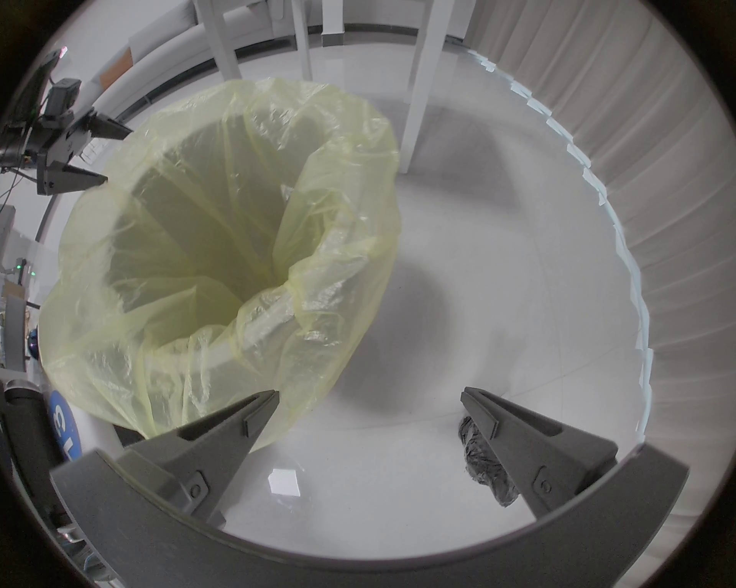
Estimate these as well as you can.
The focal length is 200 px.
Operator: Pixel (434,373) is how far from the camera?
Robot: 30.8 cm
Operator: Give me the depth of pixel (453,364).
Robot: 31.2 cm
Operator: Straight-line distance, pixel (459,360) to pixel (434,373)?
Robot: 4.9 cm
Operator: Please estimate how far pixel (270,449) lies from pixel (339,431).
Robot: 12.6 cm
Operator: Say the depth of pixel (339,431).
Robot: 27.8 cm
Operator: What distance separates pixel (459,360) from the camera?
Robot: 31.4 cm
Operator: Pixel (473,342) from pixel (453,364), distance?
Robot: 5.4 cm
